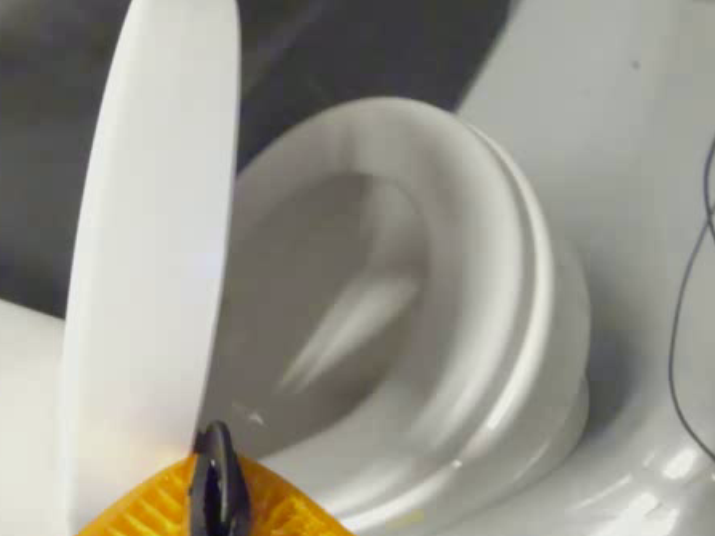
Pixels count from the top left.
further back: the bare grey floor located at [621, 64] or the toilet lid located at [151, 240]:
the bare grey floor
the seat located at [463, 287] distance from lens:
20.2 centimeters
camera depth of the spot at pixel [240, 23]:
55.0 centimeters
the spot at pixel [24, 293] z-depth:
59.2 centimeters
depth at the spot at pixel [293, 168]:
28.4 centimeters
depth to the spot at pixel [67, 165]:
54.1 centimeters
depth reading for the spot at pixel [415, 431]:
19.1 centimeters
estimated depth of the spot at pixel [88, 32]:
47.0 centimeters
